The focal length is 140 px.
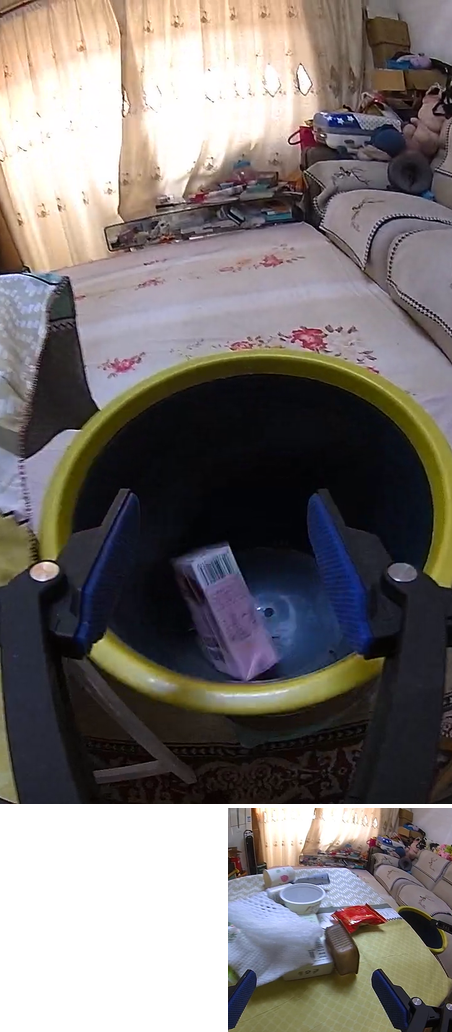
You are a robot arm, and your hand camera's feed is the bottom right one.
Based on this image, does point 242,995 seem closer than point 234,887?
Yes

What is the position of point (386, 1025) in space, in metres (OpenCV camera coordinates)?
(0.072, 0.139, 0.146)

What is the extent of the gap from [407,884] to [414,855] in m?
1.041

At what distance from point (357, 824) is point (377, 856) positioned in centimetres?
90.5

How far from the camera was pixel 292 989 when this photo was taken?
0.170 metres

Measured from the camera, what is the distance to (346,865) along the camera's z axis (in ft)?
8.203

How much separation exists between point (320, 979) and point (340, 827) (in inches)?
115.53

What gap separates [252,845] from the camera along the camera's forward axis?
1.757 metres

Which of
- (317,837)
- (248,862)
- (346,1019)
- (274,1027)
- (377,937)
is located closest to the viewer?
(274,1027)

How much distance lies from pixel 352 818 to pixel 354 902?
2.755 meters

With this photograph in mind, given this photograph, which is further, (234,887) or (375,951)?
(234,887)

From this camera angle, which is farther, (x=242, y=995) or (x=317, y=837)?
(x=317, y=837)

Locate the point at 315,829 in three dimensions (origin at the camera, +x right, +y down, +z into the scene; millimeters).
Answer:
(-382, -1799, 2347)

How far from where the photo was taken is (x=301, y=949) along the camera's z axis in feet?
0.572

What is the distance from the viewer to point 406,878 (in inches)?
64.67

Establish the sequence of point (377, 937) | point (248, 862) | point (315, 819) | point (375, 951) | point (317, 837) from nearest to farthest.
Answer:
point (375, 951) < point (377, 937) < point (248, 862) < point (315, 819) < point (317, 837)

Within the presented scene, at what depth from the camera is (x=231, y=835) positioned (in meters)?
1.518

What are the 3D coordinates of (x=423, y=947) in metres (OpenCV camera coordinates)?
(0.204, 0.058, 0.290)

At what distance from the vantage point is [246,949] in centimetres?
13.7

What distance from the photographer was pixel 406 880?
1.576m

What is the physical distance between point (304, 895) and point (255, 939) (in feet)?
0.591

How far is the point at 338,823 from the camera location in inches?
91.89

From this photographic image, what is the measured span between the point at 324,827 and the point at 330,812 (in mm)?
381
